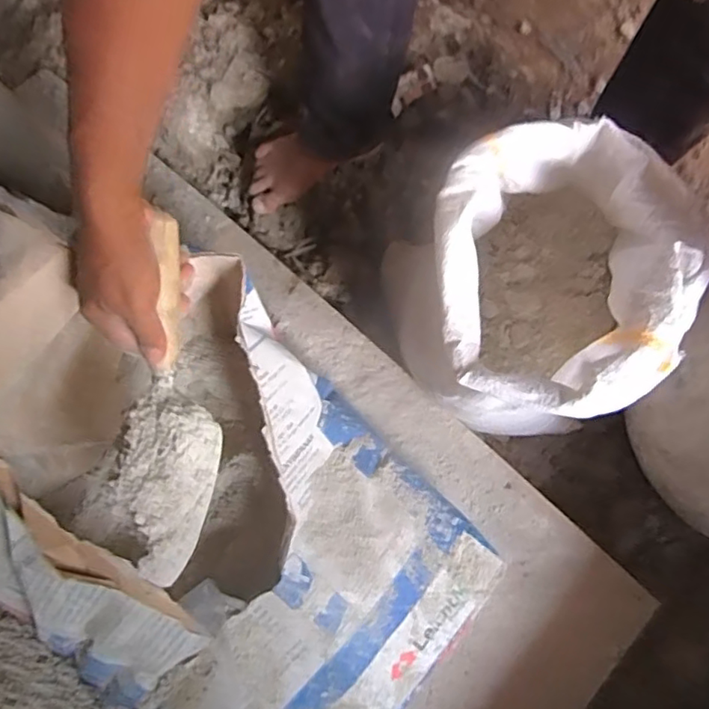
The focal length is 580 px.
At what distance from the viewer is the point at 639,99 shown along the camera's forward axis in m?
0.710

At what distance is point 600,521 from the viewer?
0.825 m

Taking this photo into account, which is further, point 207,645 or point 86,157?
point 207,645

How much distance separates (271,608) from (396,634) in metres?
0.130

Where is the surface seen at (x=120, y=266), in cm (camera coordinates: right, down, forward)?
(-16.9, -6.4, 42.1)

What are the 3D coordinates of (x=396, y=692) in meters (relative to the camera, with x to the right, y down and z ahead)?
(0.042, 0.336, 0.579)

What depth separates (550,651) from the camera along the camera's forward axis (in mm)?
694

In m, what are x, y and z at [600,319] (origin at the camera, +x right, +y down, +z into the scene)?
(0.281, -0.040, 0.664)

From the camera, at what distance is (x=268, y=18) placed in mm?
895

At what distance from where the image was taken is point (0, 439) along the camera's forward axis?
558mm

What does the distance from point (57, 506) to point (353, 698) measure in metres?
0.376

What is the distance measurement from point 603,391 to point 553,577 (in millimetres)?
351

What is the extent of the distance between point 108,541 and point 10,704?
0.591 feet

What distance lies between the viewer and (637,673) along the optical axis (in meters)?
0.769

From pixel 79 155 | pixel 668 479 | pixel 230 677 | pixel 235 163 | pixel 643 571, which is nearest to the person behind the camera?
pixel 79 155

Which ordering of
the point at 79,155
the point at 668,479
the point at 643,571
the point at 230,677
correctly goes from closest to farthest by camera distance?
the point at 79,155 < the point at 230,677 < the point at 668,479 < the point at 643,571

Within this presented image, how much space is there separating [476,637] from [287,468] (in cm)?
35.0

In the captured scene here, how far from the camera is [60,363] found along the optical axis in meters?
0.597

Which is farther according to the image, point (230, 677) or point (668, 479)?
point (668, 479)

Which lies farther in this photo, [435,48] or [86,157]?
[435,48]

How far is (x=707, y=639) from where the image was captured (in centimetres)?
74.8

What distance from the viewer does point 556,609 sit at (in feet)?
2.321

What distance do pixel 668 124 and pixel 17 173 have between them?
2.566 feet
